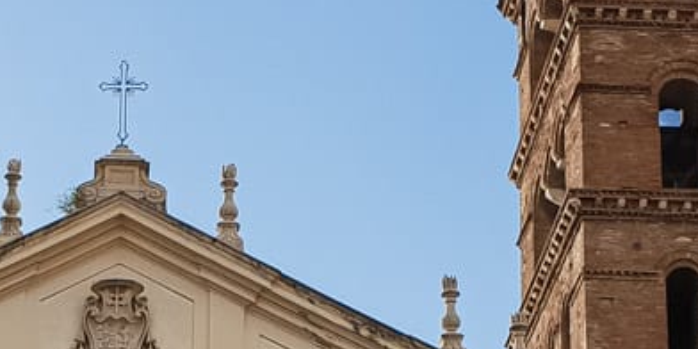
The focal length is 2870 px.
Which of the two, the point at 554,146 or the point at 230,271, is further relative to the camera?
the point at 554,146

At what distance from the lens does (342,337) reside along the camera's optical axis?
32.6m

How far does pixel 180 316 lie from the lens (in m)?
32.8

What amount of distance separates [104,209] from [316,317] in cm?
273

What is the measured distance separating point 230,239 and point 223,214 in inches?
18.1

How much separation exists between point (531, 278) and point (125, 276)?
10231 millimetres

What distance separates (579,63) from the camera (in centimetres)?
3864

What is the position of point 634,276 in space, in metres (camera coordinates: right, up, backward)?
(3.73, -1.34, -37.33)

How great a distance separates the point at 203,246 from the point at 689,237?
7889mm

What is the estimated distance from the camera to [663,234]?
37.7m

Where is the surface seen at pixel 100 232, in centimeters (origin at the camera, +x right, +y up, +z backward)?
(-282, -66, -3292)

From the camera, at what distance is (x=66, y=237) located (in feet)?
107

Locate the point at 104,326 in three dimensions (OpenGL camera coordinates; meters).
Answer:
(-2.76, -1.72, -32.75)

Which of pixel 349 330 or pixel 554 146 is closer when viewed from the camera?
pixel 349 330

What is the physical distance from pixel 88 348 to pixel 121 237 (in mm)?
1330

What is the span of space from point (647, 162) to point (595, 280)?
1.91 m

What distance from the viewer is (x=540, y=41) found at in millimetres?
42944

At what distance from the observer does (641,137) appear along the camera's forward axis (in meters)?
38.2

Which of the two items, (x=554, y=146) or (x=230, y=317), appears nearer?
(x=230, y=317)

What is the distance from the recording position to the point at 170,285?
32.9 meters

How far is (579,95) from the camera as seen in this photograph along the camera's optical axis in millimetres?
38431
